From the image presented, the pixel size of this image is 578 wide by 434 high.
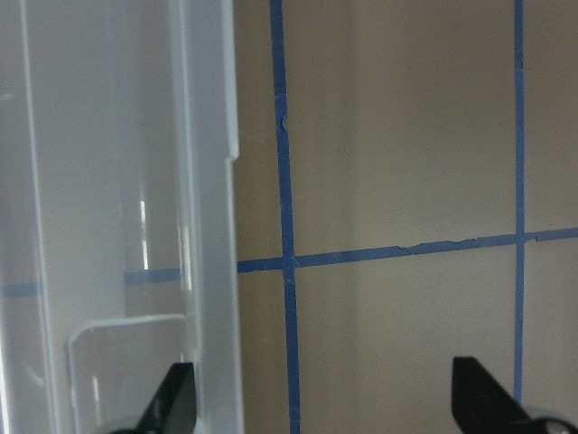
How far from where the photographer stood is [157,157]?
0.313m

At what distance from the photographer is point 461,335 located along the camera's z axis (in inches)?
16.01

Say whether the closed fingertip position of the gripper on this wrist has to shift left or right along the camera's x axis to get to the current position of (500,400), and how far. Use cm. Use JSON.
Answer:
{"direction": "right", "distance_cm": 4.6}

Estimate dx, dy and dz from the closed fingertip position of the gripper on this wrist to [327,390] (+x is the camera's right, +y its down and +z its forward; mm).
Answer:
(21, 95, 212)

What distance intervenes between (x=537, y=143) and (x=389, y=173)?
0.529ft

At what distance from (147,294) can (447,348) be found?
0.282 m

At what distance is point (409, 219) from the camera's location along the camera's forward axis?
14.85 inches

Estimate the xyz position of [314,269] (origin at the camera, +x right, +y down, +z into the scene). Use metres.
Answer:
(0.021, 0.044, 0.357)

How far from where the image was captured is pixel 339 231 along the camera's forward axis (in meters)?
0.360

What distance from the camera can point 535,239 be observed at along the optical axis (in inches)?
16.48

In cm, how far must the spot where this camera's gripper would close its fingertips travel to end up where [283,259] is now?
19.1

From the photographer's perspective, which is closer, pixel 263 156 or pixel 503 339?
pixel 263 156

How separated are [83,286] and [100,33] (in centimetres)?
18.1

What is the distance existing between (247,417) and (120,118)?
260 mm

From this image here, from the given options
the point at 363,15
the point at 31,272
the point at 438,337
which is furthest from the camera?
the point at 438,337

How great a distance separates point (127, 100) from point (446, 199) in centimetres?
28.2

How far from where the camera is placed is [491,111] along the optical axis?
389mm

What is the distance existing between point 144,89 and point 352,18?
176mm

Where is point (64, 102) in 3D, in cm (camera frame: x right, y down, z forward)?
(-15.8, -8.1, 29.2)

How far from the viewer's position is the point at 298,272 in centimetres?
35.4

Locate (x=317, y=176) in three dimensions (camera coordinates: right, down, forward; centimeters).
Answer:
(2.3, -3.5, 35.0)

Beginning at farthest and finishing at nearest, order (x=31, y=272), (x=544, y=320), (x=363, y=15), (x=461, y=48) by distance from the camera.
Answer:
(x=544, y=320) > (x=461, y=48) > (x=363, y=15) > (x=31, y=272)

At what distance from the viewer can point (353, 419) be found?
38.3cm

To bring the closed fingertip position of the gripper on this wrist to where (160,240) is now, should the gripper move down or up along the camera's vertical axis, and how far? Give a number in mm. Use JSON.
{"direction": "up", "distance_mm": 41}

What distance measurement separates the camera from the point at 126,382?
12.41 inches

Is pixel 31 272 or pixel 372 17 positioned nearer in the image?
pixel 31 272

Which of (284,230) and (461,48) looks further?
(461,48)
